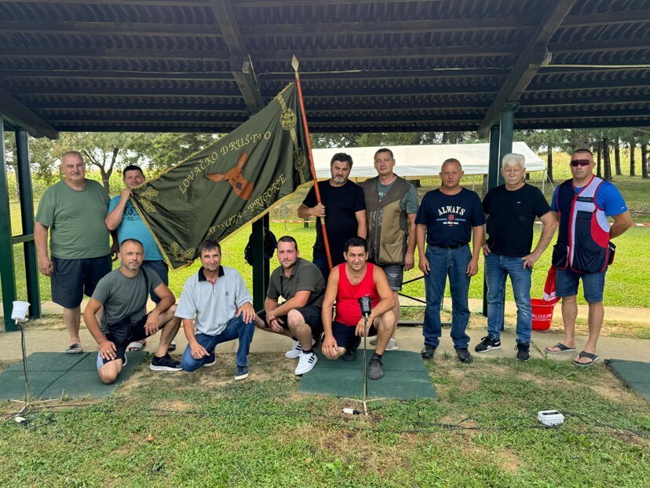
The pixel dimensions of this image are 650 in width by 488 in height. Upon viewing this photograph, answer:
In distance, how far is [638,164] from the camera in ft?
135

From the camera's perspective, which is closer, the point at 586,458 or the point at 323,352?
the point at 586,458

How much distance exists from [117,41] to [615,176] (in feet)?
123

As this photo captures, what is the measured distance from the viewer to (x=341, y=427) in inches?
123

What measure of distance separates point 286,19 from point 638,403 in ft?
14.0

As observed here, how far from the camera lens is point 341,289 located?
4094 millimetres

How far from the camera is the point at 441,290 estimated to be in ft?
14.4

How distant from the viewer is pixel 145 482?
102 inches

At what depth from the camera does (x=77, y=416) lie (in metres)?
3.29

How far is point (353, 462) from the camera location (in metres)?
2.76

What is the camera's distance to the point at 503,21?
155 inches

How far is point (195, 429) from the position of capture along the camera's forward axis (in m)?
3.12

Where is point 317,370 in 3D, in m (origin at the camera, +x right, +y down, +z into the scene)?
(-0.07, 1.13, 4.06)

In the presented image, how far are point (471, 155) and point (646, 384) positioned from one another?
11843 millimetres

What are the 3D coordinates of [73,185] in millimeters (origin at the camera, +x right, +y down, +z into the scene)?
(-2438, -570, 4406)

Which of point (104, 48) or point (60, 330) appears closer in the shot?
point (104, 48)

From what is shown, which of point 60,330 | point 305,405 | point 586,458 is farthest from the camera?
point 60,330

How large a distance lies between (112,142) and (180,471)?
1119 inches

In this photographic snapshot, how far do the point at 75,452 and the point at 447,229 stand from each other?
335cm

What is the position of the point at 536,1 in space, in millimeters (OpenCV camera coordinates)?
(1775, -2028, 3814)

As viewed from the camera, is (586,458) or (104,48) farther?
(104,48)

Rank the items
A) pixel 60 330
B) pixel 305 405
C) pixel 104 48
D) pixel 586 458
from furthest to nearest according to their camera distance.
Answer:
pixel 60 330 → pixel 104 48 → pixel 305 405 → pixel 586 458

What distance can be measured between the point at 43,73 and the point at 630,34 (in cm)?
567
